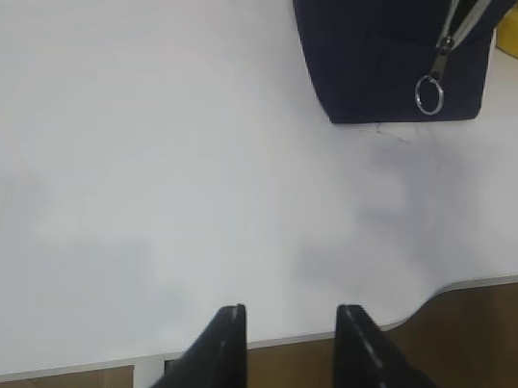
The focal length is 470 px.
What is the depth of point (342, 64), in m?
0.383
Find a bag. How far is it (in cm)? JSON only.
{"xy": [371, 50], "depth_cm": 35.8}
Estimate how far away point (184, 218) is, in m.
0.378
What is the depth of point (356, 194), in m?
0.395
